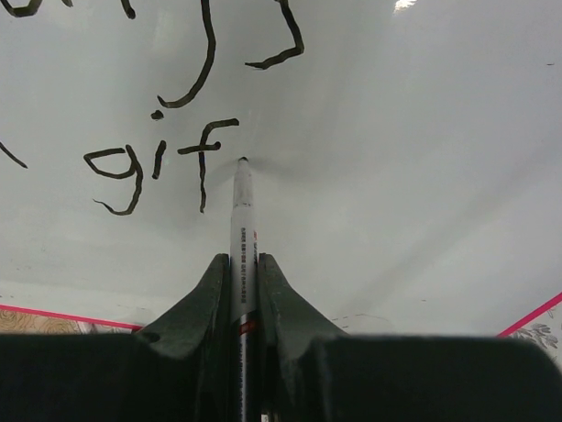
camera range to the point at (402, 88) (inches)	5.9
depth of the point at (429, 272) (inches)	9.4
the point at (548, 248) distance to camera (inches)	8.7
farther of the point at (238, 379) and the point at (545, 275)	point at (545, 275)
